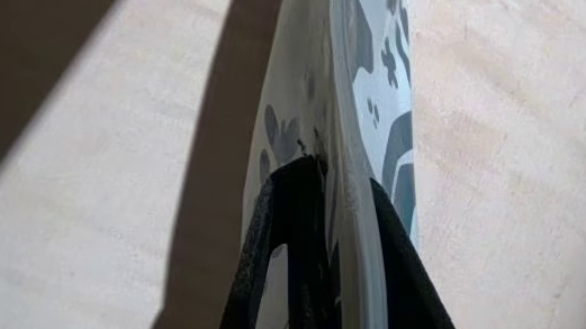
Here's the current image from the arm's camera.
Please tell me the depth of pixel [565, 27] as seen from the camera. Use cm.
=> 29.6 centimetres
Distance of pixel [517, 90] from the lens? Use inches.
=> 11.0 inches
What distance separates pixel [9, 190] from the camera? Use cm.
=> 21.1 centimetres
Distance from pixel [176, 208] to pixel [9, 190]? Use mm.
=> 49 millimetres
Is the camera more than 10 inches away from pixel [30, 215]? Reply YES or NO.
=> NO
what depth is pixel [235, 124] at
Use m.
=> 0.240 metres
